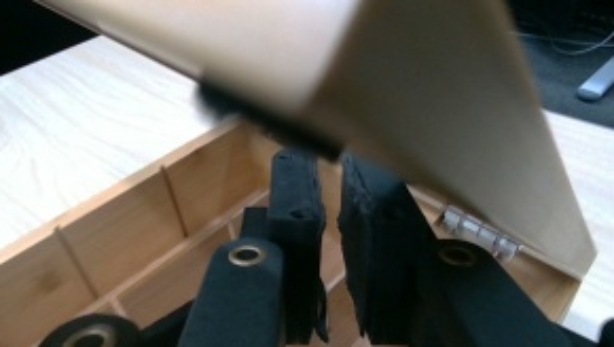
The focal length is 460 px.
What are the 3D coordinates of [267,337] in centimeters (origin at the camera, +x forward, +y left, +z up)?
(5.7, 0.5, -2.0)

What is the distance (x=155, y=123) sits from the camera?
47.0 cm

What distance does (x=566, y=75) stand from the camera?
173.7cm

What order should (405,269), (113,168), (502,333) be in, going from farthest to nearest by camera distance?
(113,168), (405,269), (502,333)

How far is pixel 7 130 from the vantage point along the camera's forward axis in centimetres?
48.6

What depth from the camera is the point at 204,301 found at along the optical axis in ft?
0.205

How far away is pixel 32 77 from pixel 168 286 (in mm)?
482

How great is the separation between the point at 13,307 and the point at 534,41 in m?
2.169

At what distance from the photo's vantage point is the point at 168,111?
0.489m

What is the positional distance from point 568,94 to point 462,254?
6.002 ft

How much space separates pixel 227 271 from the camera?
2.72 inches

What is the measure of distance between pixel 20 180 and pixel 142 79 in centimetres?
19.6

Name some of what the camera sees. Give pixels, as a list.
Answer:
- lid (284, 3)

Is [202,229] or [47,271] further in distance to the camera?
[202,229]

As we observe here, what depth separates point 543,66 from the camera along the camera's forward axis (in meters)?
1.809

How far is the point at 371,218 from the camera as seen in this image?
0.262 ft

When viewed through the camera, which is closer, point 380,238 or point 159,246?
point 380,238

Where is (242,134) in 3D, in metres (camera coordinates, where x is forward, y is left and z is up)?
(0.322, 0.046, 0.028)
